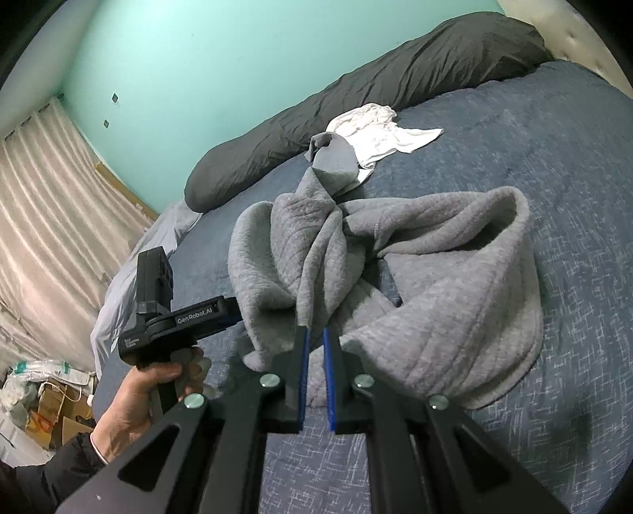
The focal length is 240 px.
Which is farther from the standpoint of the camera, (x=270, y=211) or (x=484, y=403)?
(x=270, y=211)

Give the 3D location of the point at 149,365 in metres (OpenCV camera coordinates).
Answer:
(-0.161, 0.091, 0.183)

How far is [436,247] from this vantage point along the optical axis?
0.206m

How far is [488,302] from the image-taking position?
93mm

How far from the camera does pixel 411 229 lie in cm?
23.1

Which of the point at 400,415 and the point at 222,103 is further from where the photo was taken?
the point at 222,103

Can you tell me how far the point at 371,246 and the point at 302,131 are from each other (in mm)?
723

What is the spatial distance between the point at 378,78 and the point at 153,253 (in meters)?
0.847

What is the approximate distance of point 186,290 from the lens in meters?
0.641

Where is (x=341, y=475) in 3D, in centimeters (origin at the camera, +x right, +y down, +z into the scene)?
(2.2, 16.8, 14.7)

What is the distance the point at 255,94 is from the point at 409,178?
3.375 ft

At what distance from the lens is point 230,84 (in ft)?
2.976

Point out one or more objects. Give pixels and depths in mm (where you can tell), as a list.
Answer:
- grey quilted fleece garment (415, 273): 212 mm
- dark blue bedspread (554, 158)
- charcoal bolster pillow (356, 103): 674 mm
- turquoise wall (198, 59)
- white crumpled cloth (380, 127)

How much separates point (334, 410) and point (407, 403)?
2.7 centimetres

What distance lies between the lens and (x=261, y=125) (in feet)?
3.094

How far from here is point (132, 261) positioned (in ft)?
3.881

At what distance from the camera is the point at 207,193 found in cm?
106.0

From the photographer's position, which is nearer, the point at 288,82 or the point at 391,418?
the point at 391,418
